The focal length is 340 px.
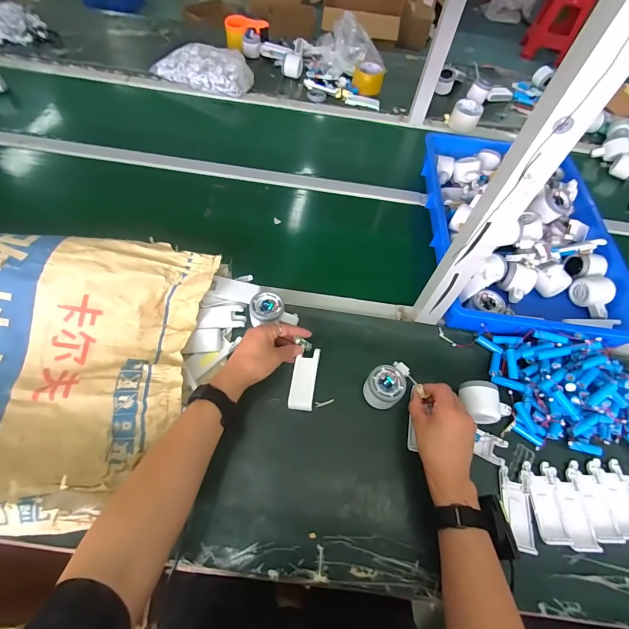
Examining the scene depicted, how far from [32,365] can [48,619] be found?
0.356 meters

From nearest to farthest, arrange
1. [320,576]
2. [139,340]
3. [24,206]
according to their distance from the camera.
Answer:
[320,576]
[139,340]
[24,206]

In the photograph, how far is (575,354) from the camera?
22.06 inches

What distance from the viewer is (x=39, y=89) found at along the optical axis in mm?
1060

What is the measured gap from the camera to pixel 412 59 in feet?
4.136

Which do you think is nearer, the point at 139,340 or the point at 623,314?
the point at 139,340

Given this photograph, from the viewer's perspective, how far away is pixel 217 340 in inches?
22.97

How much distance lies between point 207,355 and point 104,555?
30.4cm

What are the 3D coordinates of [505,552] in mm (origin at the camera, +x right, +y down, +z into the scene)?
(235, 292, 417)

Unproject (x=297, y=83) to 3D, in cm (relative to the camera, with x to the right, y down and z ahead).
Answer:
(-5.6, -77.3, 113.9)

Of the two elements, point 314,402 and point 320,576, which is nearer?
point 320,576

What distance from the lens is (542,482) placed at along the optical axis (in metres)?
0.518

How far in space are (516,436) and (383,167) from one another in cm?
92.3

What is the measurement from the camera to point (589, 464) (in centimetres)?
53.9

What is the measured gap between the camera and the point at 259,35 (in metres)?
1.195

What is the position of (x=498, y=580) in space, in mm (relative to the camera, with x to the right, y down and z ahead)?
(206, 297, 380)

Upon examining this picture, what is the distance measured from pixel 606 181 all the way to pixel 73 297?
1401 mm

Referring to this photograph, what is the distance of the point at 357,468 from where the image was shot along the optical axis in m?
0.510

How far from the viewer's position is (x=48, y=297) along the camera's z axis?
47.5 centimetres

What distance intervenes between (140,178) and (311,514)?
129.8 cm

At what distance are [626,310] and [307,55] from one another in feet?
4.011

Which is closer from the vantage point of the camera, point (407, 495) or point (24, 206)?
point (407, 495)

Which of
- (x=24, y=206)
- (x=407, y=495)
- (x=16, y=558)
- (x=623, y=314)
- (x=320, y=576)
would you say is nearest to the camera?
(x=320, y=576)
